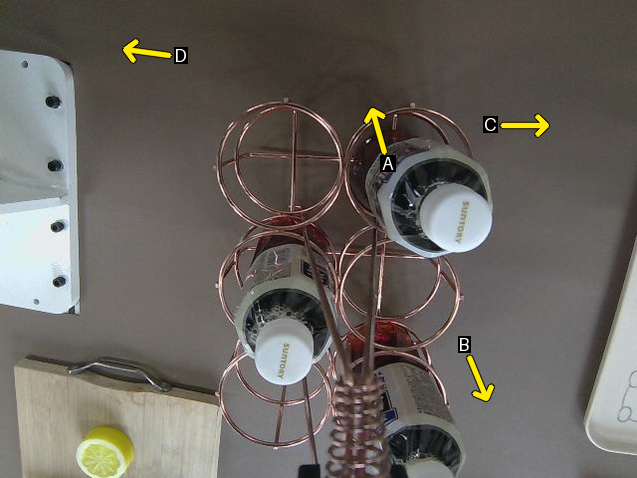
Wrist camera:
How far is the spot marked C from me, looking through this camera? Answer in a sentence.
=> By my estimate, the spot marked C is 0.397 m from the camera.
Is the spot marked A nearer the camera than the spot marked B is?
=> Yes
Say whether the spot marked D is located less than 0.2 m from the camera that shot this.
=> No
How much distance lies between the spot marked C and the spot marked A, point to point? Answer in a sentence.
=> A string stretched from the spot marked C to the spot marked A would measure 0.150 m.
